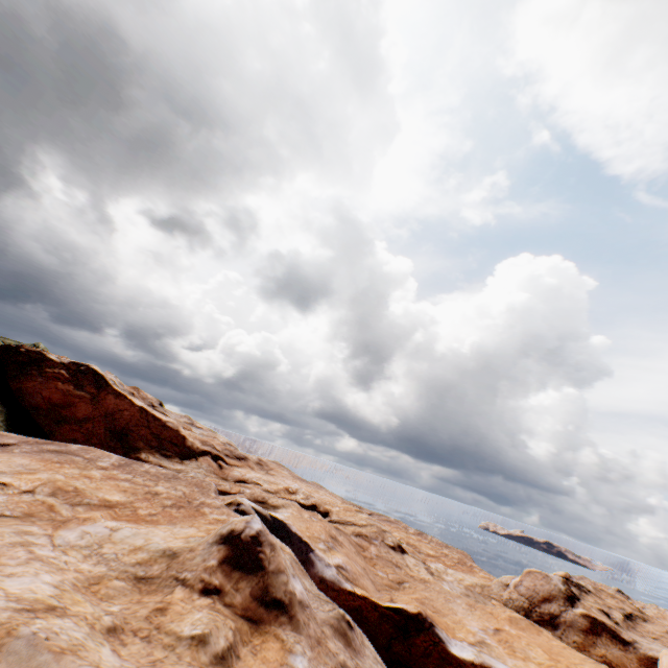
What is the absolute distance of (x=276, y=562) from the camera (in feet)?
51.4

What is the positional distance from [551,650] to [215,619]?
80.6 feet

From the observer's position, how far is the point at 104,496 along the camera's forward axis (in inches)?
783

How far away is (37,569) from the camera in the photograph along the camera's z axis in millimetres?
11578

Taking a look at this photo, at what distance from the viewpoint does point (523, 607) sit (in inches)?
1441

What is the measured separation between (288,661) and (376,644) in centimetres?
1212

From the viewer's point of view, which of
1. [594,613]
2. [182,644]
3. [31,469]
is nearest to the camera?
[182,644]

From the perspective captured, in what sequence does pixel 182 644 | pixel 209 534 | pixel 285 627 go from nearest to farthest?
pixel 182 644
pixel 285 627
pixel 209 534

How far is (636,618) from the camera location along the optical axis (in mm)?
43312

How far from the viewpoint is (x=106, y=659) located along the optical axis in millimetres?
8680

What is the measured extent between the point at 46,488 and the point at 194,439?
26662 mm

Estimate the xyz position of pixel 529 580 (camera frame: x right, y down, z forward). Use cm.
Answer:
(2260, 2850, 3856)

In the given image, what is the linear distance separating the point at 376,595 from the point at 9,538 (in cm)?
2120

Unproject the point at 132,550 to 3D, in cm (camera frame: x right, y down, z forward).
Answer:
(-932, 1000, 1541)

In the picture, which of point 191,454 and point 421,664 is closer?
point 421,664

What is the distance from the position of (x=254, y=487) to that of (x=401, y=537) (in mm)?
27108

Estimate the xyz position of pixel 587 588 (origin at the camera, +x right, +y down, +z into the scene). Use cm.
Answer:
(3495, 3510, 4612)

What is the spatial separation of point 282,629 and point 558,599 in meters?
37.9

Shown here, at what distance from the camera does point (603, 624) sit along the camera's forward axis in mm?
31766

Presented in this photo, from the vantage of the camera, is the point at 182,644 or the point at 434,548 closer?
the point at 182,644

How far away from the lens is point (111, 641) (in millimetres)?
9688

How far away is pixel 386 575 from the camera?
28.3 metres

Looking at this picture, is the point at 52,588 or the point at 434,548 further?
the point at 434,548
